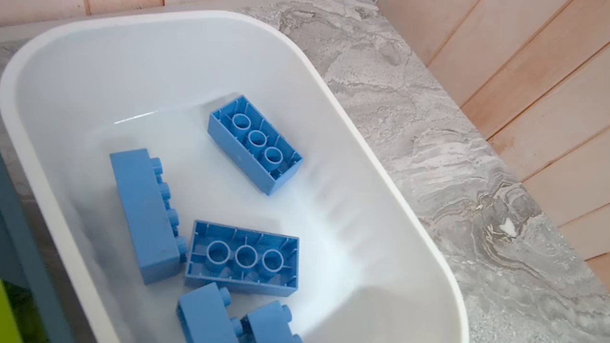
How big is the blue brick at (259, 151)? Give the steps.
Physical span ~ 6.3 cm
Edges: (219, 108), (287, 180)
Span in pixels = sqrt((287 - 219)**2 + (180 - 108)**2) = 99 px
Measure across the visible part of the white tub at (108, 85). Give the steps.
Physical span ~ 15.4 cm
Edges: (87, 316), (392, 183)
Span in pixels = sqrt((392 - 87)**2 + (316 - 183)**2) = 333 px
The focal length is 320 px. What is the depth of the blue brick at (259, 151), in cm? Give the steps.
Depth = focal length * physical span / span in pixels = 320 * 6.3 / 99 = 20.4 cm
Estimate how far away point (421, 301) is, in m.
0.189
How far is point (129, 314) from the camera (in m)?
0.170
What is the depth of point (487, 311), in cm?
27.1
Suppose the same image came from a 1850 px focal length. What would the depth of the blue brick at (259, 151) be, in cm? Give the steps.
Depth = focal length * physical span / span in pixels = 1850 * 6.3 / 99 = 117.7 cm
